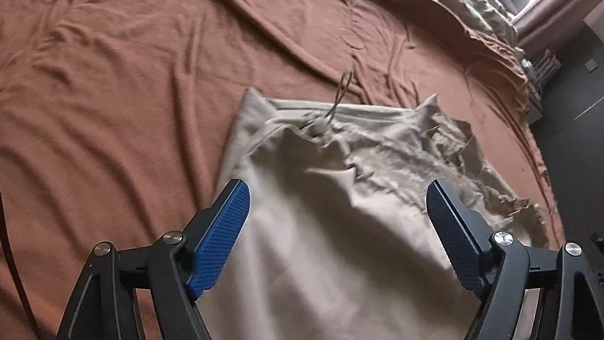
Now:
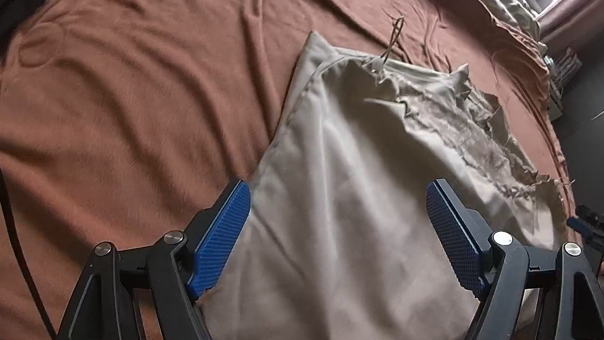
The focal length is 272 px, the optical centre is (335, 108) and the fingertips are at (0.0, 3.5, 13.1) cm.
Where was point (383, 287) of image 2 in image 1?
out of view
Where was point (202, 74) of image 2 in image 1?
[128, 159]
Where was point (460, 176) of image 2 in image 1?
[417, 243]
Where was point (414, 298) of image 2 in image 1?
out of view
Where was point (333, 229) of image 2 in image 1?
[269, 325]
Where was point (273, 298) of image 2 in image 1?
out of view
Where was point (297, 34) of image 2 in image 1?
[234, 89]
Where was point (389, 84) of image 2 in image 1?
[336, 147]
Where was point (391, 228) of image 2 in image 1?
[334, 313]
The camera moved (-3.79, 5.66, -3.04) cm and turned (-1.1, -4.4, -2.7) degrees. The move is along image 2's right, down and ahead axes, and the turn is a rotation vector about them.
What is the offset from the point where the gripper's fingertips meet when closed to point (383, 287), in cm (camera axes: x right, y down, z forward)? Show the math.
Same point in image 1: out of view, so can't triangulate
Estimated depth: about 17.4 cm
Right of the camera: about 3.7 cm
Down from the camera: about 13.8 cm
From the fingertips = (right, down, depth) - fingertips = (3.7, 13.8, 17.4) - (0.0, 3.5, 13.1) = (3.7, 10.3, 4.3) cm
Is that point where the fingertips would close? no
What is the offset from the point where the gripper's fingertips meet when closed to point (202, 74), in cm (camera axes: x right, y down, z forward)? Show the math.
Same point in image 1: (128, 159)
Lens distortion: too large to triangulate
Estimated depth: about 20.4 cm
Right of the camera: about -11.0 cm
Down from the camera: about -2.8 cm
From the fingertips = (right, down, depth) - fingertips = (-11.0, -2.8, 20.4) - (0.0, 3.5, 13.1) = (-11.0, -6.3, 7.3) cm
Is that point where the fingertips would close? no
